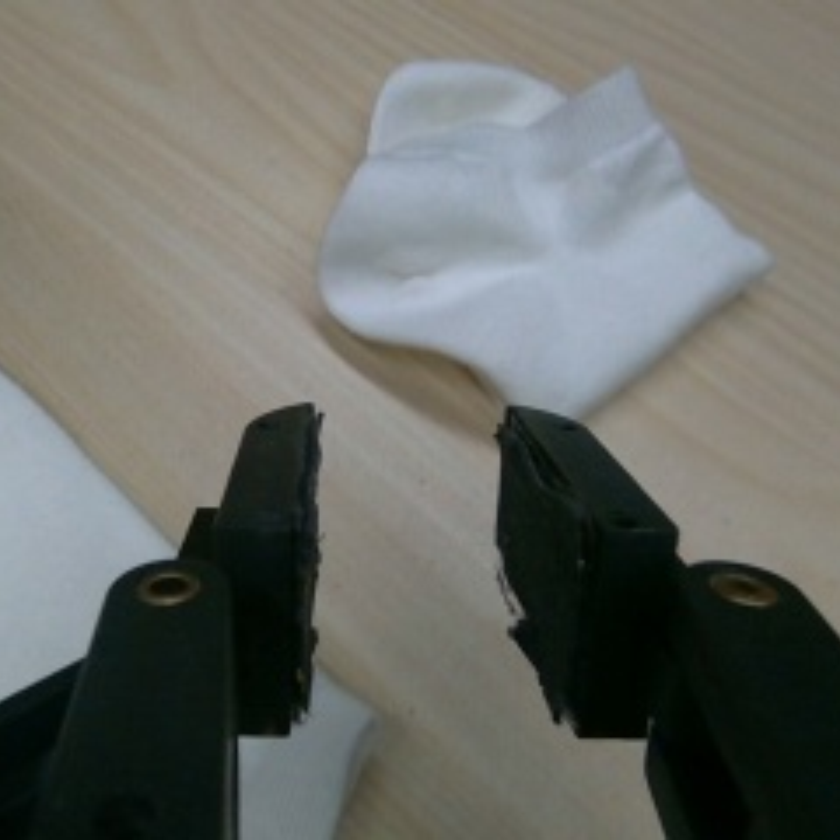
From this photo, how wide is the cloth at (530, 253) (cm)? 8.6 centimetres
